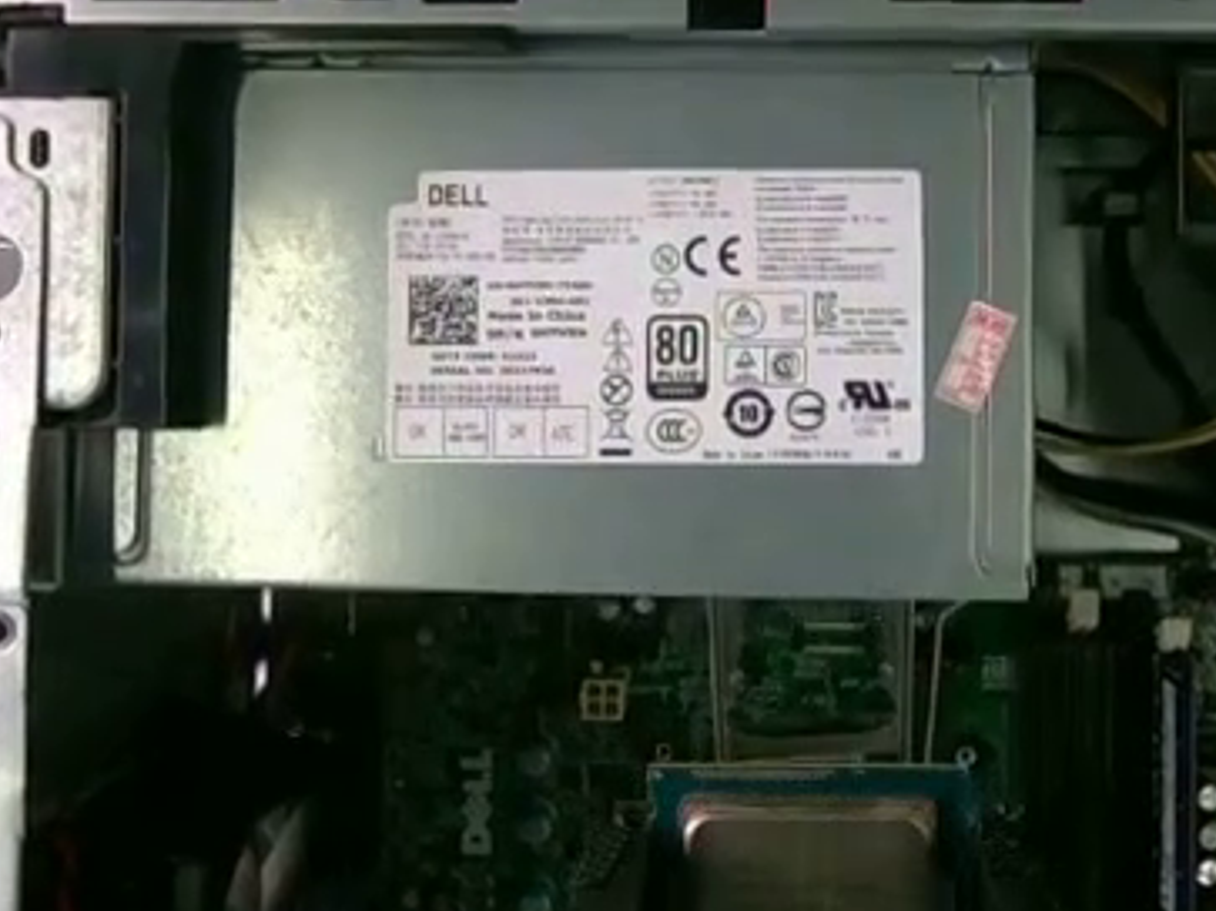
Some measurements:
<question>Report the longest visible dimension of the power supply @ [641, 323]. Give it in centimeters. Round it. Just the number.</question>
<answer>11</answer>
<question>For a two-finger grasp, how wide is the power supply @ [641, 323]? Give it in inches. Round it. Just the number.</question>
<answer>3</answer>
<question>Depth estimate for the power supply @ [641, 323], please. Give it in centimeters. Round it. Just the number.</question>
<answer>19</answer>
